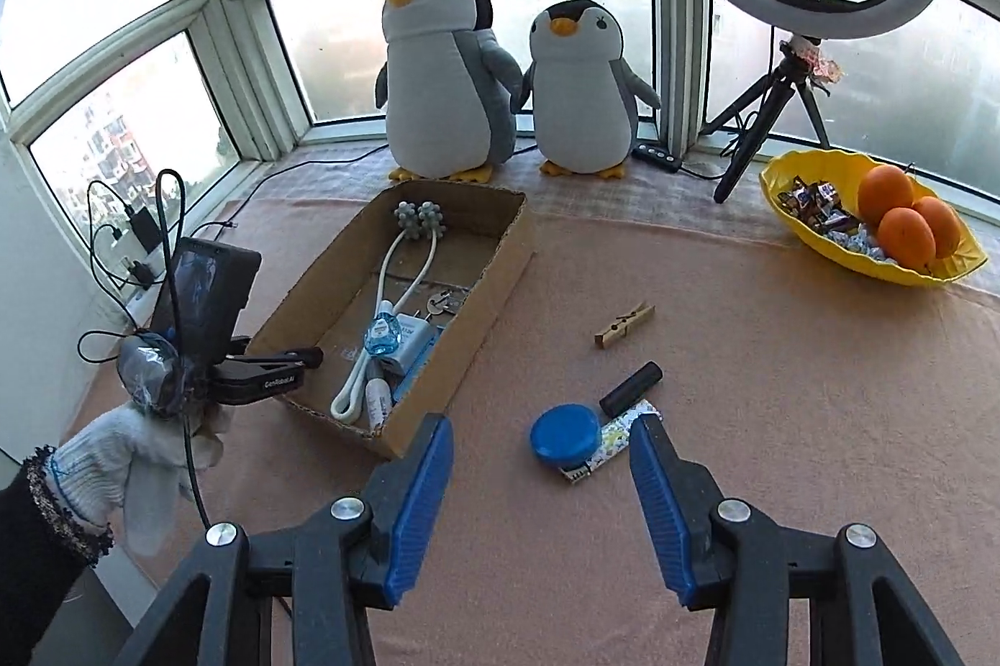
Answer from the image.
Input: Which one would be too big for the other's tight-fitting case, the cardboard box at pixel (487, 213) or the blue disc?
Output: the cardboard box
Input: Is the cardboard box at pixel (487, 213) more likely than the blue disc to fit entirely within the robot hand?
Output: no
Input: From the viewpoint of someone looking out from the camera, is the yellow bowl at pixel (843, 168) on their left or right?
Output: right
Input: Should a rope on the yellow bowl at pixel (843, 168) be pulled leftwards to centre it in the frame?
Output: yes
